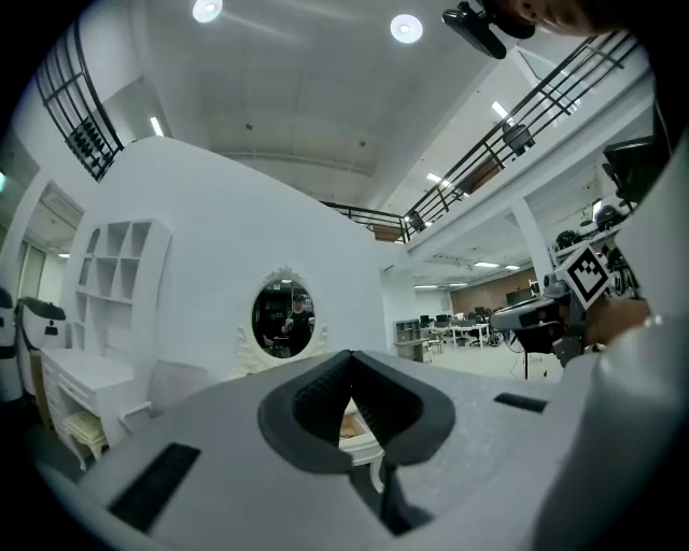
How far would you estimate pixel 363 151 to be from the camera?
4.28 meters

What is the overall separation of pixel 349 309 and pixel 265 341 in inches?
26.61

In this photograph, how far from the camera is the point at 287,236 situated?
129.2cm

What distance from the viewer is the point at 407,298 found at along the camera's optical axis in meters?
4.84

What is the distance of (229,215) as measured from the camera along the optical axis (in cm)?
117.9

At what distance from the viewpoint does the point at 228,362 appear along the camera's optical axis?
0.88m

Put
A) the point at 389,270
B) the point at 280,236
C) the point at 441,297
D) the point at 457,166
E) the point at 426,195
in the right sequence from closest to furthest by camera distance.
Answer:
the point at 280,236, the point at 457,166, the point at 426,195, the point at 389,270, the point at 441,297

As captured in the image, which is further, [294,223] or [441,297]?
[441,297]

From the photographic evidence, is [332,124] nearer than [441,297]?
Yes

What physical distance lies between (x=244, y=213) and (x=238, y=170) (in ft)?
2.01

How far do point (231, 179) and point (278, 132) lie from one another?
373.4 cm

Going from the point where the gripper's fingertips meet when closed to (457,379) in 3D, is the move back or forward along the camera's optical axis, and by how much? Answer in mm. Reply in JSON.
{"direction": "back", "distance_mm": 48}

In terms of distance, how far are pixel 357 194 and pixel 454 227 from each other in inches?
176.73

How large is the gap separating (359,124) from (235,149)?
3687 millimetres

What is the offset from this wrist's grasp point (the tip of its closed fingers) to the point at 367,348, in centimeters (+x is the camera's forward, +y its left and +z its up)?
(113.4, -14.9, -56.1)

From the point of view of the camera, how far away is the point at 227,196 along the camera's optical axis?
121.7 cm

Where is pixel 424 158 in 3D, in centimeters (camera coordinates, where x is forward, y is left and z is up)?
(411.1, -234.9, 352.8)

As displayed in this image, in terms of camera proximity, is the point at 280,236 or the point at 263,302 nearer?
the point at 263,302

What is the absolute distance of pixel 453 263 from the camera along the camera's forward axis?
4.14 meters

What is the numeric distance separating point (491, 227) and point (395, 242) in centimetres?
205.2

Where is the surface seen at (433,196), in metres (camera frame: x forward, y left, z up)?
(3.344, -1.992, 1.802)

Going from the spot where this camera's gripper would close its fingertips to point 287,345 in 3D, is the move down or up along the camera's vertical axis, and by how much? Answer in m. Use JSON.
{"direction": "down", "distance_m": 0.470}

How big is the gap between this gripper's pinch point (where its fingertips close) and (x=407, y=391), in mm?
53

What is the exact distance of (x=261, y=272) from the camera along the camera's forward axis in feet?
3.72

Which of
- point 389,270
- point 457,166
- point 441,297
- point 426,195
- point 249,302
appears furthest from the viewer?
point 441,297

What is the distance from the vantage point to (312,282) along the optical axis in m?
1.24

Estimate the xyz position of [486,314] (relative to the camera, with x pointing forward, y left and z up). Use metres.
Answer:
(4.989, -5.252, -1.601)
